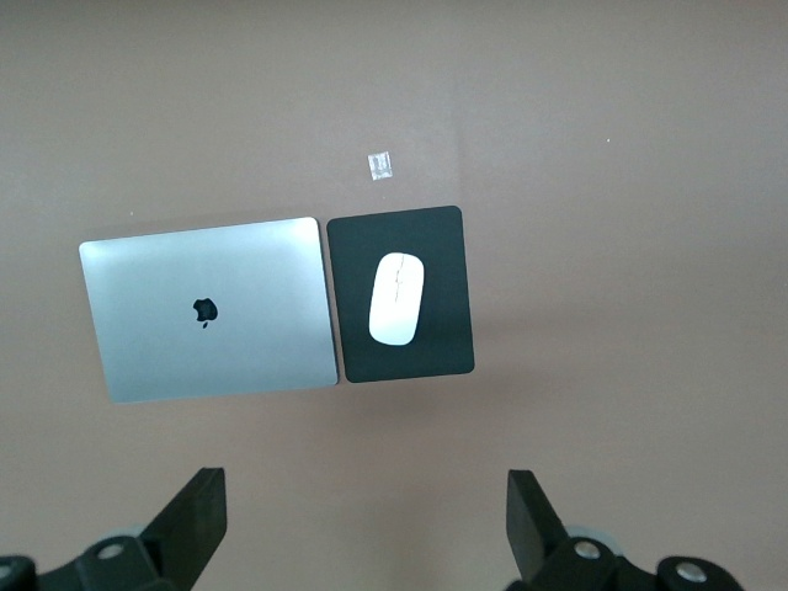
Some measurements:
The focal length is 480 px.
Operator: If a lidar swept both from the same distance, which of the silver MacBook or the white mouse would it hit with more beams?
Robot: The silver MacBook.
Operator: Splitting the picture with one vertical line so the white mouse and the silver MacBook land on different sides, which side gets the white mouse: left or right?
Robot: Right.
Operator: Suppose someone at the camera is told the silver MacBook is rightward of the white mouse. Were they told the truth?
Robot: No.
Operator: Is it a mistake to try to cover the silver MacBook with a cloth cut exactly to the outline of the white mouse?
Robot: Yes.
